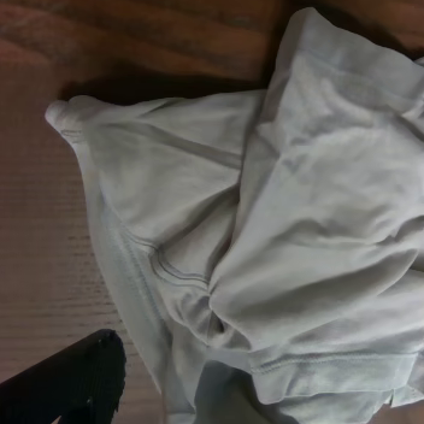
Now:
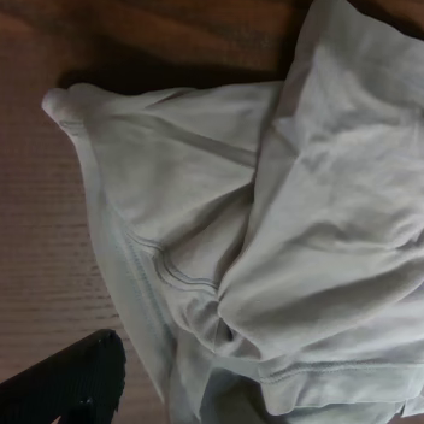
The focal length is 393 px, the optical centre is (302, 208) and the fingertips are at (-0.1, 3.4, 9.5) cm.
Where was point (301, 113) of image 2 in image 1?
[282, 118]
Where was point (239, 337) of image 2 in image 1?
[230, 329]
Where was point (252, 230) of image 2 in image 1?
[239, 227]
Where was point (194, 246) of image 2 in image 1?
[186, 243]
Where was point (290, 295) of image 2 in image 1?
[277, 289]
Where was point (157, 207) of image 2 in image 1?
[151, 208]
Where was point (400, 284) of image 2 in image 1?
[381, 278]
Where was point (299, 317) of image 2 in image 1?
[286, 309]
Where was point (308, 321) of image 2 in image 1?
[294, 312]
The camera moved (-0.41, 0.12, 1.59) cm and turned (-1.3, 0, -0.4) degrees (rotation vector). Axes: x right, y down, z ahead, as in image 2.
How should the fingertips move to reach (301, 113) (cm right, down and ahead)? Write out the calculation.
In image 1: (282, 118)
Lens distortion: too large to triangulate
Depth ~ 16.3 cm
Right of the camera = (x - centre x) * depth / focal length = (301 - 302) * 16.3 / 393 = 0.0 cm
Down from the camera = (y - centre y) * depth / focal length = (113 - 208) * 16.3 / 393 = -3.9 cm
From the fingertips = (right, down, depth) - fingertips = (0.0, -3.9, 16.3) - (-0.1, 3.4, 9.5) = (0.1, -7.3, 6.8) cm
Between the fingers? no
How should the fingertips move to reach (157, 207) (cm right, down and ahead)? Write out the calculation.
In image 1: (151, 208)
Lens distortion: small
Without the rotation = (151, 208) rotated by (1.3, 0, 0.4) degrees = (151, 198)
Parallax in y = 198 - 207 = -9 px, too small to triangulate
Depth ~ 16.8 cm
Right of the camera = (x - centre x) * depth / focal length = (157 - 302) * 16.8 / 393 = -6.2 cm
Down from the camera = (y - centre y) * depth / focal length = (207 - 208) * 16.8 / 393 = 0.0 cm
From the fingertips = (right, down, depth) - fingertips = (-6.2, 0.0, 16.8) - (-0.1, 3.4, 9.5) = (-6.1, -3.4, 7.3) cm
Between the fingers? no
